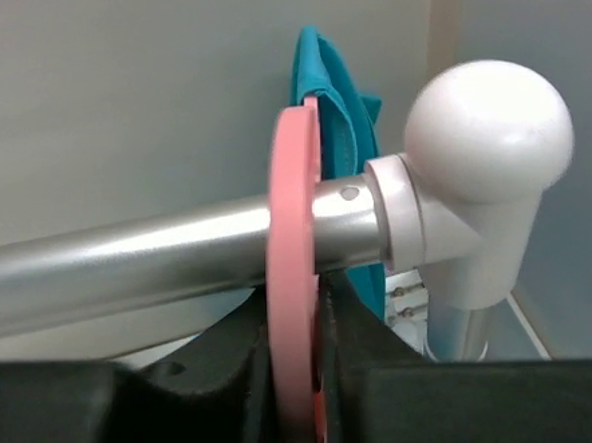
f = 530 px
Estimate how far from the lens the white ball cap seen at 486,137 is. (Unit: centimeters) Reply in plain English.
It's roughly 8.2 cm from the lens.
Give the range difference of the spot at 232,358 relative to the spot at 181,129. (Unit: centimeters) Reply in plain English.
That's about -35.4 cm.
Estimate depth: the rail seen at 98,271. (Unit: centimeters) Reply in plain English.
Roughly 10.7 cm.
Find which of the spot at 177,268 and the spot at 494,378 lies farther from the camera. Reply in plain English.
The spot at 177,268 is further.
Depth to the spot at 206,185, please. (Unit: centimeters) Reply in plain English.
I'd say 48.8 cm.
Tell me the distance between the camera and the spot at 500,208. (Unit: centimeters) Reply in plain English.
Estimated at 9.1 cm.
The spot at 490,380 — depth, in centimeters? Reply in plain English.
Depth: 3.3 cm.
